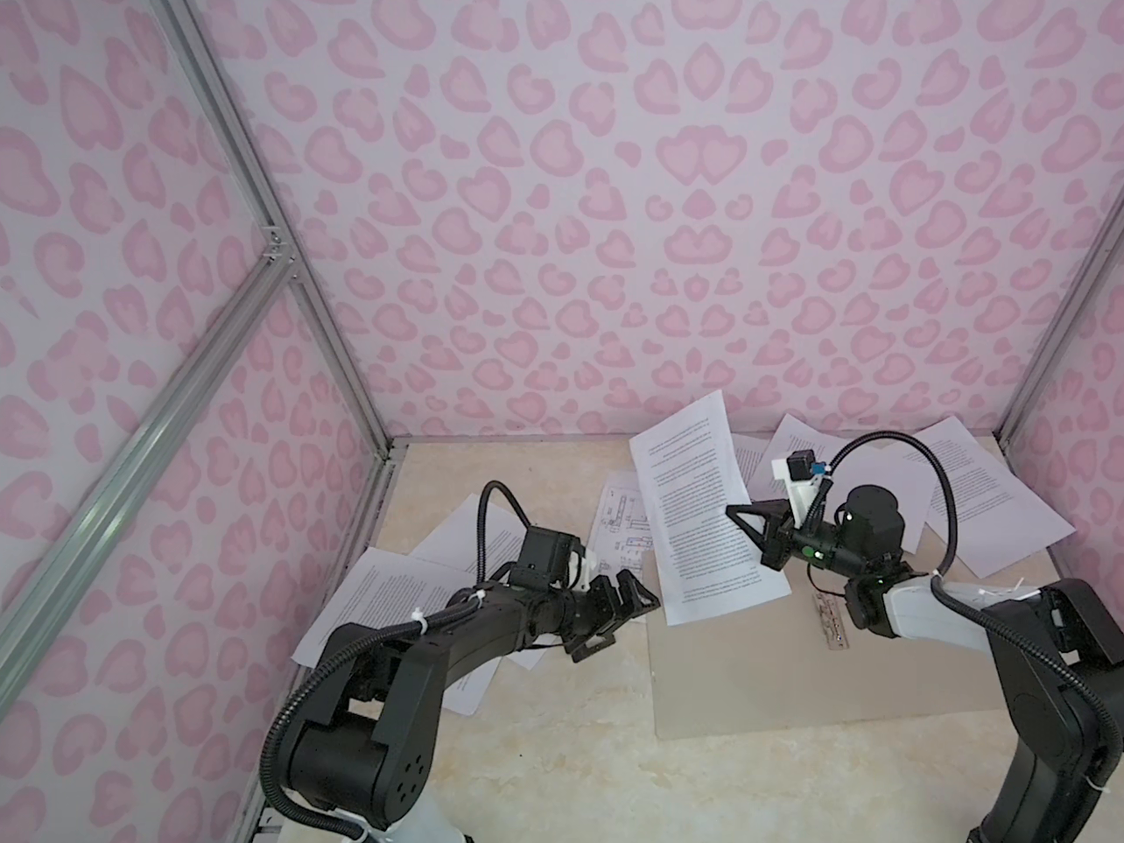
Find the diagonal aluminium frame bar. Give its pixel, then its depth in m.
(247, 297), 0.860 m
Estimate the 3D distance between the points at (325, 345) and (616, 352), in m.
0.476
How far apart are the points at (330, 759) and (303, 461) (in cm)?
69.4
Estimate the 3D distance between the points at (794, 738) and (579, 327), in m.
0.715
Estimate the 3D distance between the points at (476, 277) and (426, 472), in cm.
37.0
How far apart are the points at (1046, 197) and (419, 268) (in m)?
0.920
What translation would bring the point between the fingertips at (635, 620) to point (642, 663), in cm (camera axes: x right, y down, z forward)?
0.8, 6.6, 1.9
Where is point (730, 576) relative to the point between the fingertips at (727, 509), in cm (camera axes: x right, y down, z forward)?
0.5, 9.3, 1.6
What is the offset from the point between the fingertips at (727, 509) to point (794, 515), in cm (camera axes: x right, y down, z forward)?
7.4, 0.6, -7.8
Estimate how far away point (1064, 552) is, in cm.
111.3
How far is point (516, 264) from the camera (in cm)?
100.8
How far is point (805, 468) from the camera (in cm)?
78.7
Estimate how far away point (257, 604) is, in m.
0.916
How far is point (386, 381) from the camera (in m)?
1.168
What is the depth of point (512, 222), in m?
0.954
